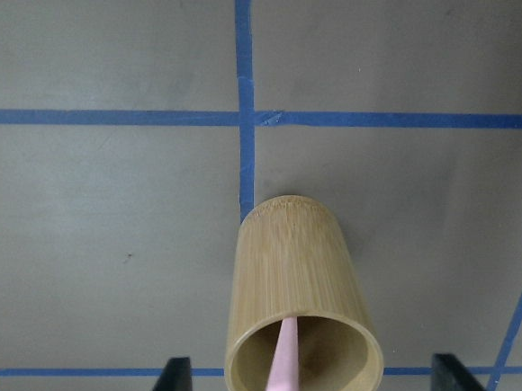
[request] Work out how far left or right the cylinder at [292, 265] is from the claw.
[reply] Left 0.4 centimeters
[request] How far does the hand have to reach forward to get level with the cylinder?
[reply] About 7.1 centimeters
[request] Report the cylinder's offset above or below the gripper's aim line in the end effector's frame.
[reply] Up 2.5 centimeters
